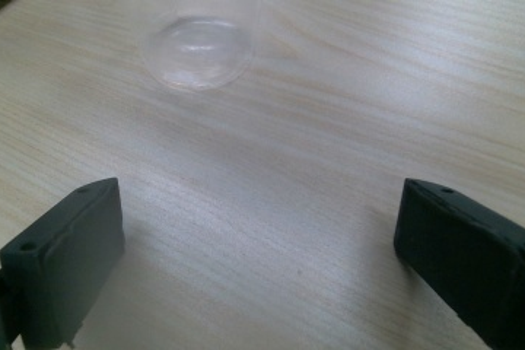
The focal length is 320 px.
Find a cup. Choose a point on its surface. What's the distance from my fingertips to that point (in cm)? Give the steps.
Where the fingertips would meet: at (256, 193), depth: about 11.2 cm
Cup: at (196, 43), depth: about 14.9 cm
Forward = object depth - fingertip depth = 14.9 - 11.2 = 3.7 cm
Right of the fingertips: about -2.5 cm
Down from the fingertips: about -6.8 cm
Total distance = sqrt(forward^2 + right^2 + down^2) = sqrt(3.7^2 + (-2.5)^2 + (-6.8)^2) = 8.1 cm
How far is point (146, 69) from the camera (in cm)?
14.1
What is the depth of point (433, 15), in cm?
15.9
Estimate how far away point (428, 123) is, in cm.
12.8
